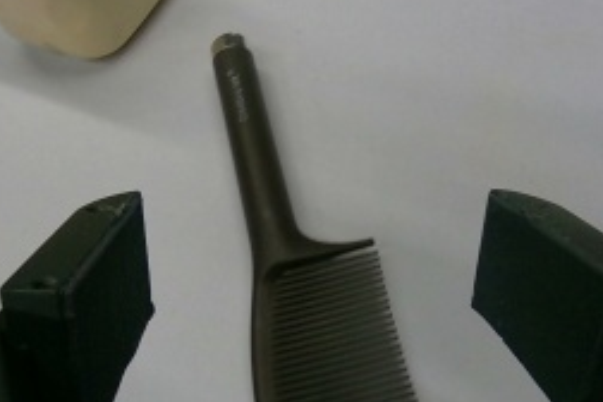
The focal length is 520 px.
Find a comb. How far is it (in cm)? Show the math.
Location: (314, 309)
Endpoints: (252, 307), (380, 267)
Apparent span = √((380 - 252)² + (307 - 267)²) = 134 px
Physical span ≈ 4.8 cm
Distance from the camera = focal length · physical span / apparent span = 520 · 4.8 / 134 = 18.6 cm
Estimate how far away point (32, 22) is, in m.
0.253
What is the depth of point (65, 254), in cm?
7.9
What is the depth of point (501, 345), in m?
0.171
